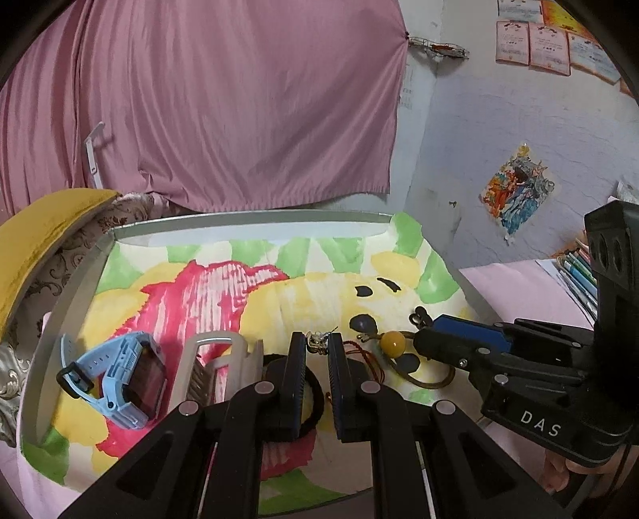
| sensor-to-white comb-like clip @ (216, 367) distance | 5.6 in. |
| sensor-to-blue watch @ (120, 379) distance | 3.2 in. |
| sensor-to-small silver trinket @ (318, 341) distance | 4.9 in. |
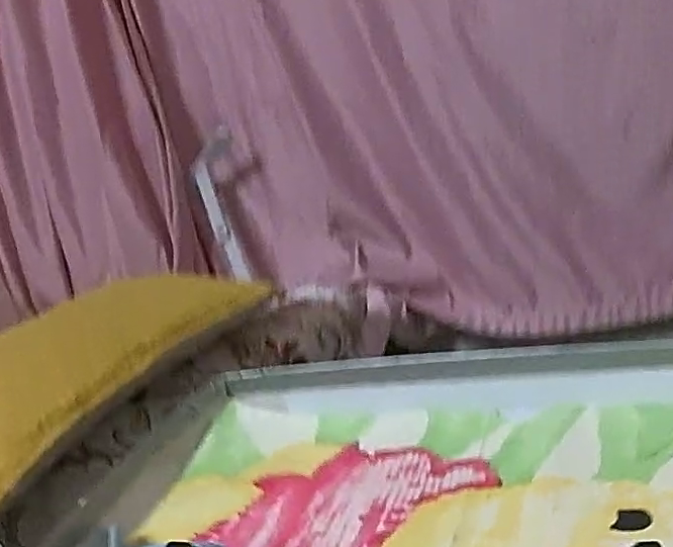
| sensor-to-tray @ (605, 354) distance | 12.3 in. |
| sensor-to-point at (513, 279) distance | 52.0 in. |
| sensor-to-point at (139, 491) distance | 13.0 in. |
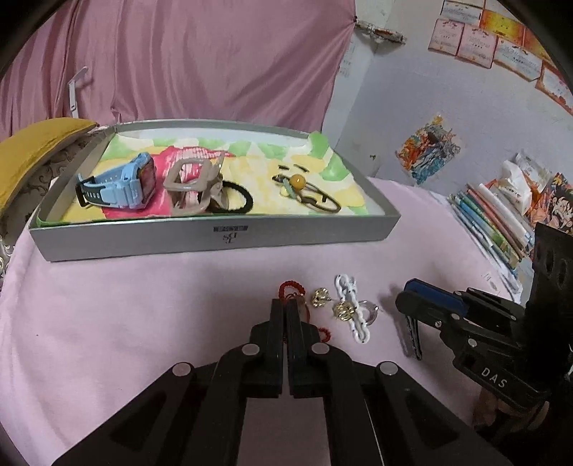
| sensor-to-grey tray @ (215, 240) distance | 5.9 in. |
| sensor-to-blue watch @ (122, 183) distance | 5.2 in. |
| sensor-to-point at (179, 225) distance | 5.0 in. |
